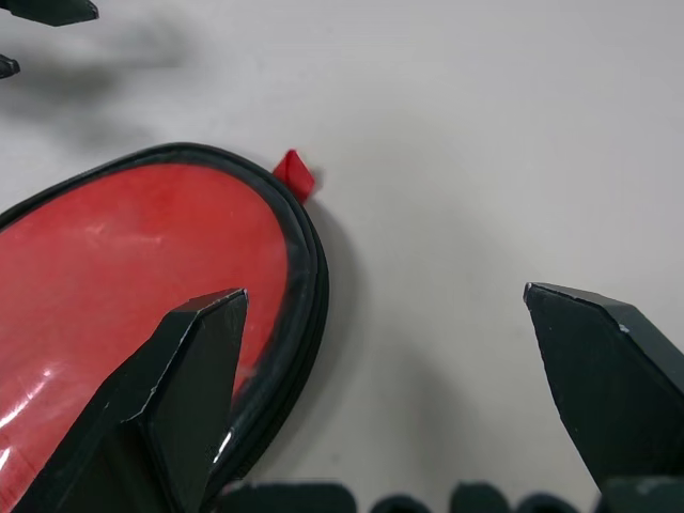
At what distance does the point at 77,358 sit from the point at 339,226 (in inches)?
4.72

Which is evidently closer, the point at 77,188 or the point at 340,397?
the point at 340,397

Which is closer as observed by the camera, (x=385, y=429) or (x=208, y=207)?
(x=385, y=429)

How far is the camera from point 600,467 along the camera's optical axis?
72 millimetres

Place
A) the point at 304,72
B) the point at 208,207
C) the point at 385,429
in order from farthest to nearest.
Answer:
1. the point at 304,72
2. the point at 208,207
3. the point at 385,429

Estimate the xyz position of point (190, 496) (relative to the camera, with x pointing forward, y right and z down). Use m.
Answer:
(0.068, -0.024, 0.039)

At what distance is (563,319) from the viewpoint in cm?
8.5

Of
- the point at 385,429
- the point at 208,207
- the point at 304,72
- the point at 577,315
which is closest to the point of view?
the point at 577,315

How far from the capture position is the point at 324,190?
0.204m

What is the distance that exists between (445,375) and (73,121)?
26.2 centimetres

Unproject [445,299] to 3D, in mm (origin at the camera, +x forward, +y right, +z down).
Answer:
(160, 41, 17)

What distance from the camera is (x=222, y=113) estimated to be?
24.1cm

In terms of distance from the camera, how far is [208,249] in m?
0.178

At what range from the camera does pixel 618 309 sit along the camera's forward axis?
0.242 ft

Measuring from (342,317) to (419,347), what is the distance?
0.107 feet

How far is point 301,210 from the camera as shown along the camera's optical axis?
185 mm

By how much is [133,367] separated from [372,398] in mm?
97

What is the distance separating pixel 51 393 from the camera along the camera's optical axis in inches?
6.16

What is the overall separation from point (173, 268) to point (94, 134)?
0.129m

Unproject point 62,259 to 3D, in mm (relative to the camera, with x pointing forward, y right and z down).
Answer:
(191, -126, 2)

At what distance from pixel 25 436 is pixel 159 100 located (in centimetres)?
19.3

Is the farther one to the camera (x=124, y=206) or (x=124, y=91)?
(x=124, y=91)

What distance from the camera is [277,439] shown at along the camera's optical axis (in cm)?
14.3
